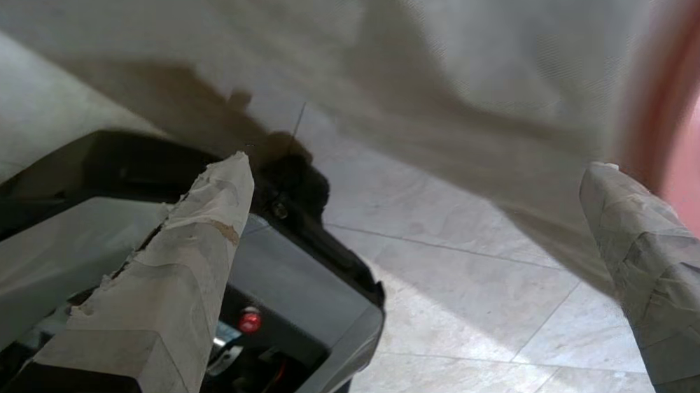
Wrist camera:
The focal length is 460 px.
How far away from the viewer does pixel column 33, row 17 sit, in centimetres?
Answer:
About 54.7cm.
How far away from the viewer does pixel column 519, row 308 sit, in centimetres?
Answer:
About 100.0cm.
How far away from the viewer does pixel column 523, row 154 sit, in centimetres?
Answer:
About 16.5cm.
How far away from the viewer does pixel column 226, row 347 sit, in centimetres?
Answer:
About 60.3cm.
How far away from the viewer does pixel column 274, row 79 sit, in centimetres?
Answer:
About 62.0cm.
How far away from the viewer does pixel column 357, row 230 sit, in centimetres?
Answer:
About 80.5cm.
